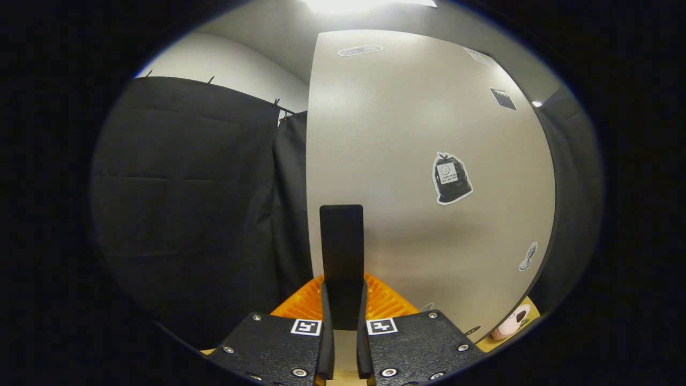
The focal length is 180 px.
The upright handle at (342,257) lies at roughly 122 millimetres from the camera.
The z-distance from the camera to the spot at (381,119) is 161 millimetres.
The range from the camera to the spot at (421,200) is 152 millimetres.
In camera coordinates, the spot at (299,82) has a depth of 1721 millimetres.
